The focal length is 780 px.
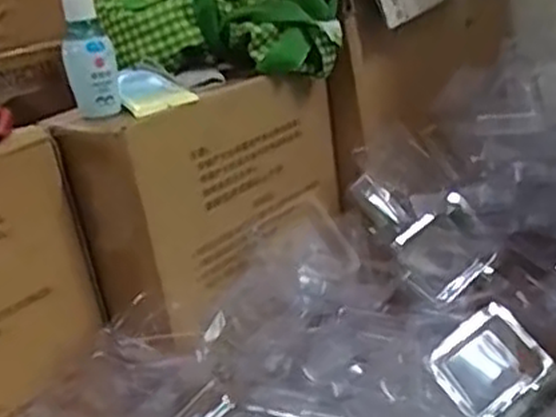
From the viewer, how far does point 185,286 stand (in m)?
0.66

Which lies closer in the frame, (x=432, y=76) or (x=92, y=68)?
(x=92, y=68)

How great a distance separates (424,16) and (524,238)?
26.0 cm

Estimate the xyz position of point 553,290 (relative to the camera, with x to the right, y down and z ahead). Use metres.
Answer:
(0.260, 0.077, 0.716)

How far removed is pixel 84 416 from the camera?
0.64 m

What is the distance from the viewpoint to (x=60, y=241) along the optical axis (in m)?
0.64

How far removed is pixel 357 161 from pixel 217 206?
19.2cm

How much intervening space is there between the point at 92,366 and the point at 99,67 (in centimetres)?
24.4

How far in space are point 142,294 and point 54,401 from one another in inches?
4.35

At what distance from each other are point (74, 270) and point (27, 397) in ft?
0.35

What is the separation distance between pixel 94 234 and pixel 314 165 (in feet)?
0.81

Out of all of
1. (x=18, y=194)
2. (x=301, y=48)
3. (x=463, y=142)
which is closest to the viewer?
(x=18, y=194)

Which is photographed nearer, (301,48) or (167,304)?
(167,304)

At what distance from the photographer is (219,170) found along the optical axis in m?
0.68

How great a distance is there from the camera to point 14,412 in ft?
1.98

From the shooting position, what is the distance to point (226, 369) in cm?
60.3

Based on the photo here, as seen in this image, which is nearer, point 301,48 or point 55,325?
point 55,325

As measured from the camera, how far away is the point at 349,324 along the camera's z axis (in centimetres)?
65.7

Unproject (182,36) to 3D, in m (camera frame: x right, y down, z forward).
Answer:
(-0.089, -0.160, 0.743)

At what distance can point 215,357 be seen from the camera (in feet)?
1.96

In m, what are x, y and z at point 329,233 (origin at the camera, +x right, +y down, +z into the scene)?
(0.046, 0.022, 0.690)

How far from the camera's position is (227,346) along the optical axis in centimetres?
60.8

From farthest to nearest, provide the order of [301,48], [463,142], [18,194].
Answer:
[463,142] > [301,48] > [18,194]
